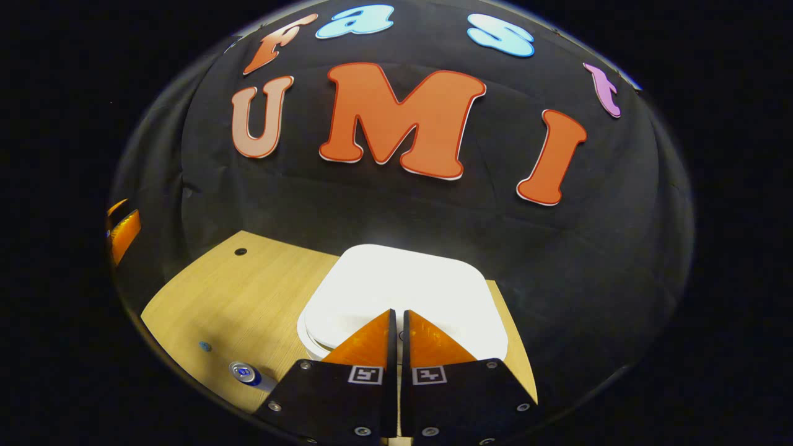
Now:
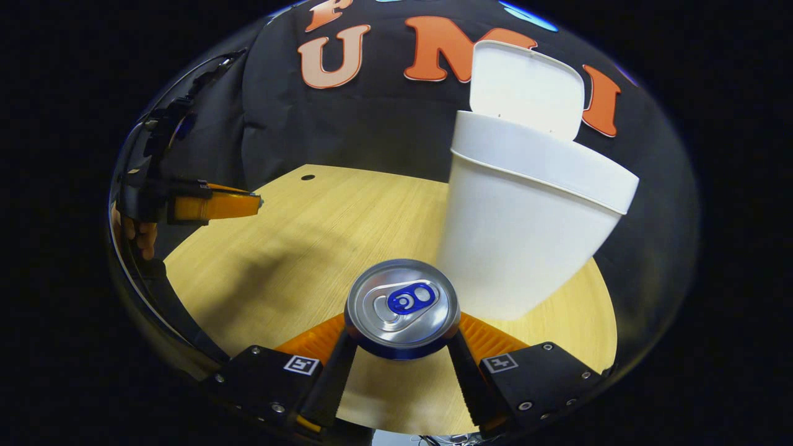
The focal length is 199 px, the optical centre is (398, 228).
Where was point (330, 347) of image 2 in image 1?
on the gripper
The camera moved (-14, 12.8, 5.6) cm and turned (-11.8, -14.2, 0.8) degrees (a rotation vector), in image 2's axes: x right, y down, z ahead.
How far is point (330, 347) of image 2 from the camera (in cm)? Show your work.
In image 1: it moves with the camera, so can't triangulate
Depth: about 8.8 cm
